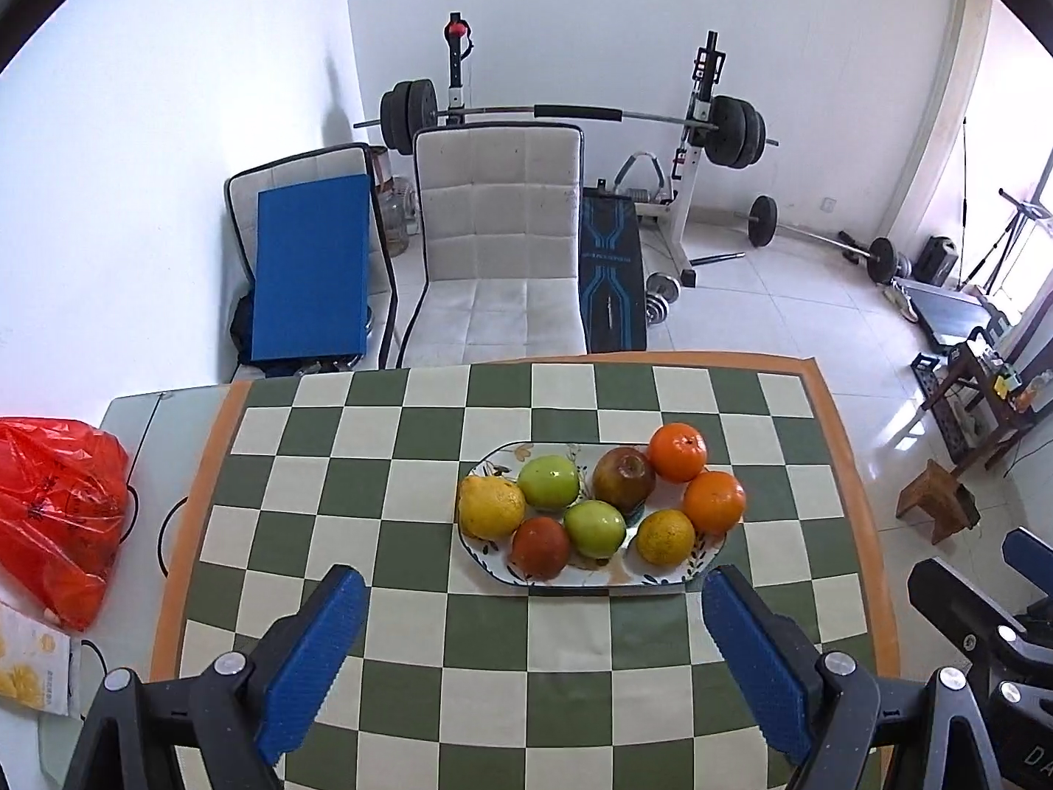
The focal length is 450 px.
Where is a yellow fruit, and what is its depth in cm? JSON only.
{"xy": [489, 500], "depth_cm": 40.4}
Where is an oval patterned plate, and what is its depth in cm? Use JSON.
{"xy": [624, 566], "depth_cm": 43.0}
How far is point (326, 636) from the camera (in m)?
0.089
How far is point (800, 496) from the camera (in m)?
0.481
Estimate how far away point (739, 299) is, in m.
1.796
